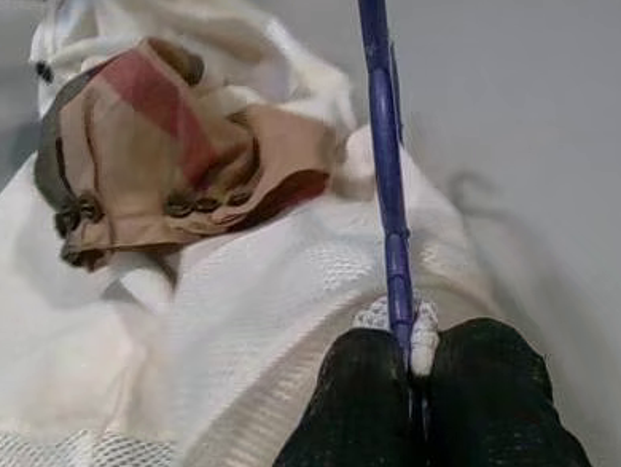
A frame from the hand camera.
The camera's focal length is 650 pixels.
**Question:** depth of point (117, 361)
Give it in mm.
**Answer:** ~253 mm

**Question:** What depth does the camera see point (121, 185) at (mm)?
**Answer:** ~268 mm

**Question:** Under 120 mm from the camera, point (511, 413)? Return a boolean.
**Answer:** true

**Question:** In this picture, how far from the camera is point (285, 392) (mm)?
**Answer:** ~112 mm

